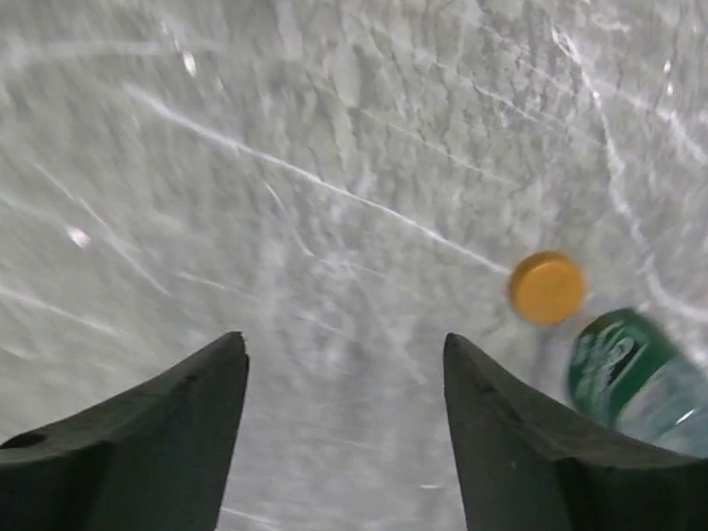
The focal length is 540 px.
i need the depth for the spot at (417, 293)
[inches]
11.7 inches.
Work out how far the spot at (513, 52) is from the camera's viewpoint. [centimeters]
25.2 centimeters.
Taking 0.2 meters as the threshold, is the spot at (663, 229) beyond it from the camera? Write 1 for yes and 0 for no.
1
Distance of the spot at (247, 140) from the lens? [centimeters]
26.3 centimeters.
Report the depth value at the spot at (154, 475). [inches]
3.4 inches.
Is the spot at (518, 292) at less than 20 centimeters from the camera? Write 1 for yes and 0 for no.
0
